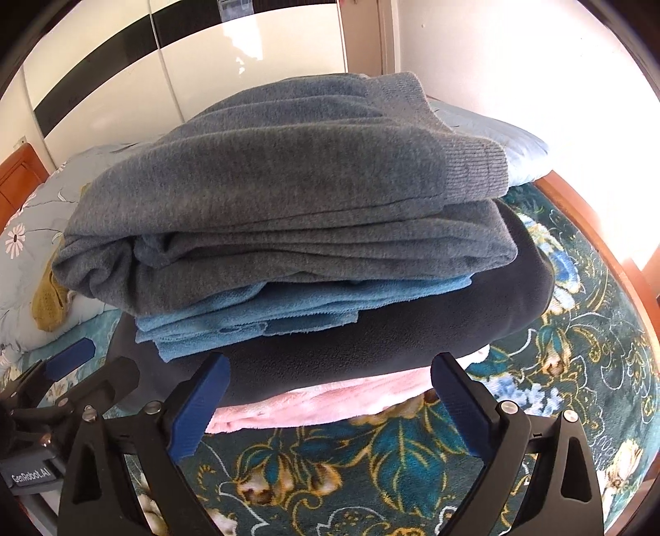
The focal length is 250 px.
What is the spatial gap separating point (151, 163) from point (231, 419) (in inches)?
8.91

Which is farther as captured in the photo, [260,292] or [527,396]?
[527,396]

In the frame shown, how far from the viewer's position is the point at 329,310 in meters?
0.131

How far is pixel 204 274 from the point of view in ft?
0.361

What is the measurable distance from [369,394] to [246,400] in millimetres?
115

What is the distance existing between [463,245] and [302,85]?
5.76 inches

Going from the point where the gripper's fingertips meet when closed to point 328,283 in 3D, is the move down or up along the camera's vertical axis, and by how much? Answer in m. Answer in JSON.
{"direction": "up", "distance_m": 0.036}

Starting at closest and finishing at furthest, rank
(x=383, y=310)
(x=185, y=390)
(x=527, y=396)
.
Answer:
1. (x=185, y=390)
2. (x=383, y=310)
3. (x=527, y=396)

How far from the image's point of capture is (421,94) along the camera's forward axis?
5.07 inches

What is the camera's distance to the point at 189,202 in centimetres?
9.2

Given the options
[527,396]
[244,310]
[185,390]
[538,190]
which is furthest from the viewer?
[538,190]

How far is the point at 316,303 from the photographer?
12.4 cm

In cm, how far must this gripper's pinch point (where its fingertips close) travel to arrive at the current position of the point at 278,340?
3.8

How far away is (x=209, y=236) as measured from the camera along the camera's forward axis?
0.337 feet

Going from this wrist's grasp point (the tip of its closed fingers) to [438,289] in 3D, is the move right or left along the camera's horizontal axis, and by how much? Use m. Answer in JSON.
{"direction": "right", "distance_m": 0.061}

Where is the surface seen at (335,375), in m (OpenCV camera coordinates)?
(0.004, 0.059, 0.155)

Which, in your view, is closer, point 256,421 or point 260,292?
point 260,292

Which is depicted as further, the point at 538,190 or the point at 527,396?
the point at 538,190

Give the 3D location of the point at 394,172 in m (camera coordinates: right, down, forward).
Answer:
(0.027, -0.045, 0.094)

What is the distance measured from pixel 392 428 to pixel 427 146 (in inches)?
9.44

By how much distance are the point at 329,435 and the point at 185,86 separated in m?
1.657

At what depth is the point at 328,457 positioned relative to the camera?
207 mm

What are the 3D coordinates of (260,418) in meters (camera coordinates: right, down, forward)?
(-0.067, 0.132, 0.216)

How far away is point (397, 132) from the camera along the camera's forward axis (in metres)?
0.089

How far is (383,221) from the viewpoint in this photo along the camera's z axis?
0.335 feet

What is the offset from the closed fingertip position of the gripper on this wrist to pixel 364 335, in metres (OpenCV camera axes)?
(0.020, -0.004, 0.024)

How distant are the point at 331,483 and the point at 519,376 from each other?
0.226 meters
